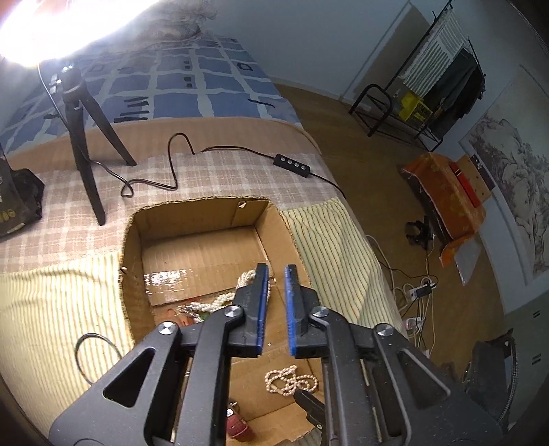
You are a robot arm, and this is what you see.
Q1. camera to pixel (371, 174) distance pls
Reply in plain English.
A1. The camera is 1166 millimeters from pixel (371, 174).

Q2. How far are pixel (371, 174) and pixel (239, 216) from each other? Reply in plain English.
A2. Around 1131 millimeters, point to point.

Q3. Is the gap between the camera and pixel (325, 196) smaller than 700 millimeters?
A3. yes

